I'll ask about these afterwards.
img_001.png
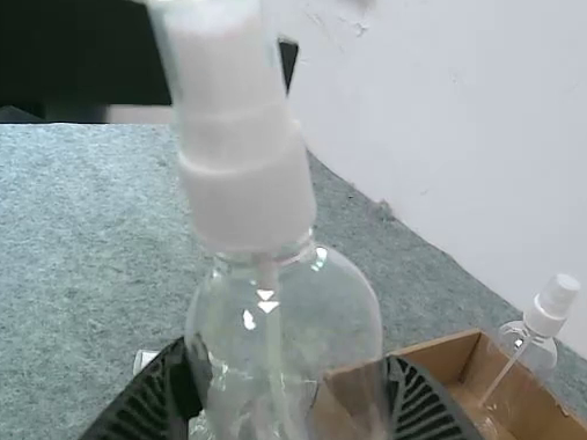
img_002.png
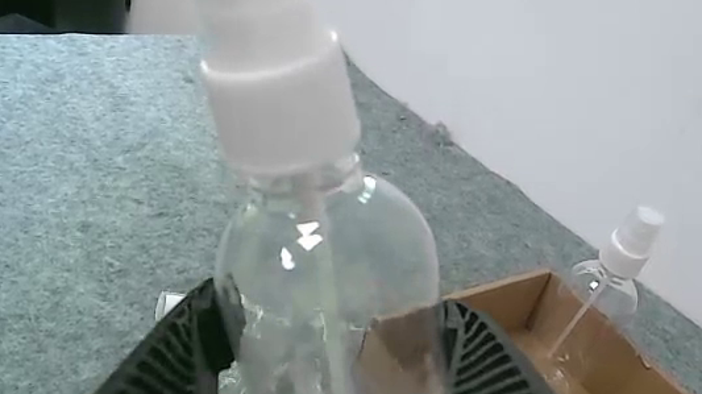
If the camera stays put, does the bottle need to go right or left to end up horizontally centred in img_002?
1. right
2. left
2.
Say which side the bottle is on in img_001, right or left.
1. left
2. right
2.
